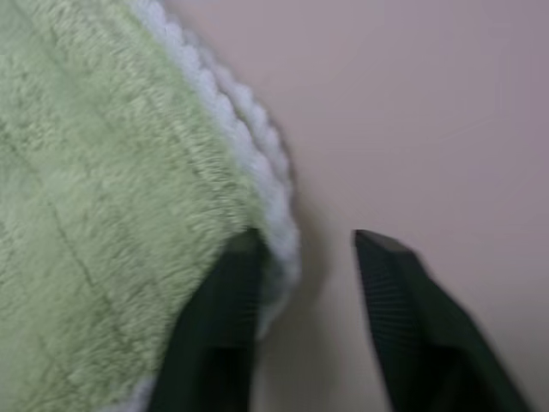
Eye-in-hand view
Find the distance between the surface at 143,167 and the camera. I need it in centimetres.
=> ~9.6 cm.
depth of the surface at 87,128
I need it in centimetres.
=> ~9.8 cm.
Can you measure the surface at 143,167 to the surface at 261,296 (centimetres)?
=> ~4.9 cm.
